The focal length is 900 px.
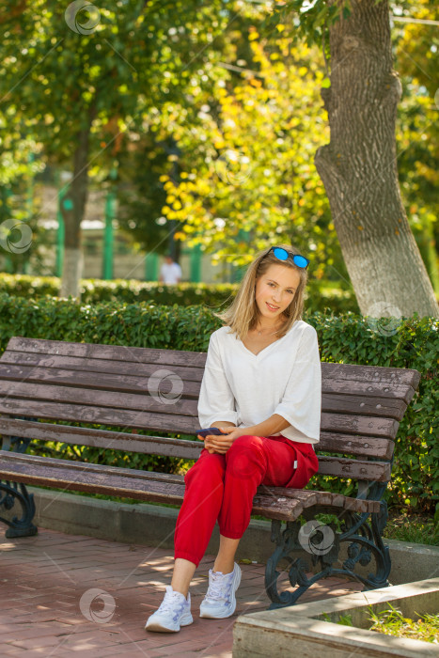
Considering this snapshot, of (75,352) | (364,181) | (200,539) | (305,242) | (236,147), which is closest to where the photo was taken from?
(200,539)

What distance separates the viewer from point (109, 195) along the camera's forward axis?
1207 inches

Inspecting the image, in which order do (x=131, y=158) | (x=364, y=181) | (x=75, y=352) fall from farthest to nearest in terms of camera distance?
(x=131, y=158) > (x=364, y=181) > (x=75, y=352)

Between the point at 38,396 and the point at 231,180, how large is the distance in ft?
27.0

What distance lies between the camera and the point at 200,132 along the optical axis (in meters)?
14.8

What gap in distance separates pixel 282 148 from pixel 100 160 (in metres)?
5.78

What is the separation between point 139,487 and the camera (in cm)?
398

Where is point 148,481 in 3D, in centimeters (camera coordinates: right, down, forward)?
(-32, 69, 408)

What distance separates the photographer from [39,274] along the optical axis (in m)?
26.1

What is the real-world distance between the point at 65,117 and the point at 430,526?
10.4 metres

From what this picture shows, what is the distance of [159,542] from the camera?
508 centimetres

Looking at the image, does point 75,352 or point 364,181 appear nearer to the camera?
point 75,352

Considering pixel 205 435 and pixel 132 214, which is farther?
pixel 132 214

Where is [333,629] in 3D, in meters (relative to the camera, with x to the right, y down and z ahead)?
(0.36, 0.95, 2.85)

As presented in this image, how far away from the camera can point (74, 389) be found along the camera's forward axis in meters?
5.20

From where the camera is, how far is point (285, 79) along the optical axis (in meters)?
13.3

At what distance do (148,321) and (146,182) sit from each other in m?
21.9

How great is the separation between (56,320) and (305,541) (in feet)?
10.8

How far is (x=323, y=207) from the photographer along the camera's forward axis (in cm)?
1211

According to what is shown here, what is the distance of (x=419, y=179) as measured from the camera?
22469 mm

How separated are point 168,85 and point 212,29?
1.27 meters

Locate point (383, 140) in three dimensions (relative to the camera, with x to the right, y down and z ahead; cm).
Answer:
(121, -139, 665)

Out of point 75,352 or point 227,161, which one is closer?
point 75,352
